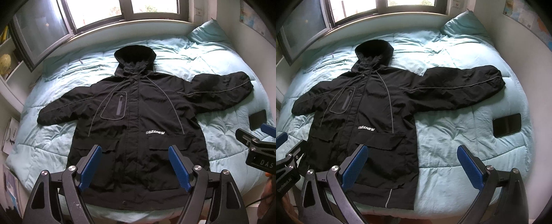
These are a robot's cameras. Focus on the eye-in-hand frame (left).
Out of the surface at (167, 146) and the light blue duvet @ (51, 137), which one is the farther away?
The light blue duvet @ (51, 137).
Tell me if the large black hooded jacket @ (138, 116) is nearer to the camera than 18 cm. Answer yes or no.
No.
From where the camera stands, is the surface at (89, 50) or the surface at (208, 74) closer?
The surface at (208, 74).
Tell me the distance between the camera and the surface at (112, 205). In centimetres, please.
23.9 cm.
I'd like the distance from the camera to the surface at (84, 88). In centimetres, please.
55.1 cm.
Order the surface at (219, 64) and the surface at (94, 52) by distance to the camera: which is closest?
The surface at (219, 64).
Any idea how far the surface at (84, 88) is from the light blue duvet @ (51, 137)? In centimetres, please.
34.1 cm.
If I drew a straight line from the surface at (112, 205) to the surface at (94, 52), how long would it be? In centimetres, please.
105.8 cm.
